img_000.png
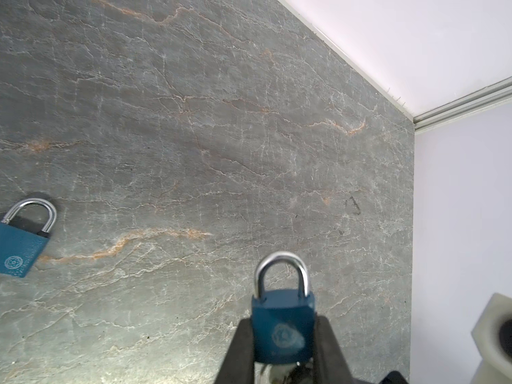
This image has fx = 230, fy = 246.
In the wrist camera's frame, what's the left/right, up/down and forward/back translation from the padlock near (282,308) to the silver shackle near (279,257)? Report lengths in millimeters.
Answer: 1 millimeter left, 17 millimeters up, 1 millimeter forward
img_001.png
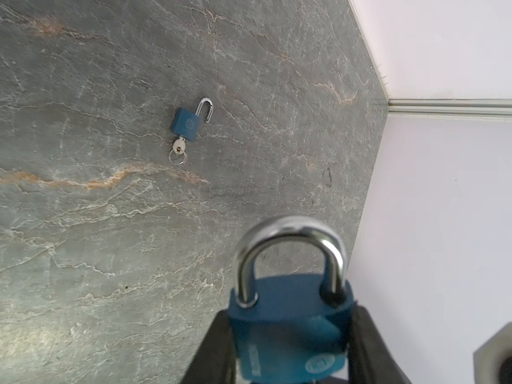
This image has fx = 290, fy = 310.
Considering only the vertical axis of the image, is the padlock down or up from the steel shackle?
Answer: Down
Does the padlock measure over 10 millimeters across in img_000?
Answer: Yep
